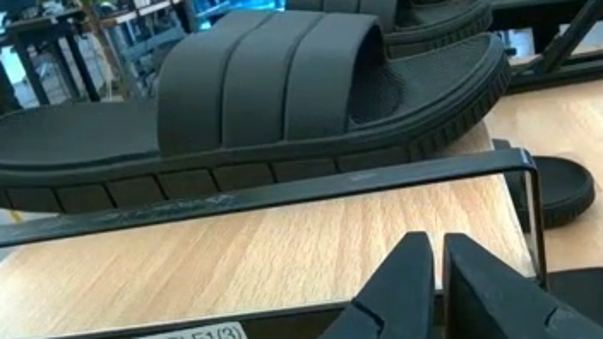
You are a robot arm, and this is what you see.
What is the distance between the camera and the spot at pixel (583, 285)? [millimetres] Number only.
301
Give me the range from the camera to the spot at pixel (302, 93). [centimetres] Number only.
18.9
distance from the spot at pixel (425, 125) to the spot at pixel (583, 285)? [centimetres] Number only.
18.9
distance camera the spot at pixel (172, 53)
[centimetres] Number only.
21.2
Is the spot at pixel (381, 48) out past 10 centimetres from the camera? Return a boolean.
True
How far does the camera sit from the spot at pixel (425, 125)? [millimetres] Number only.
181
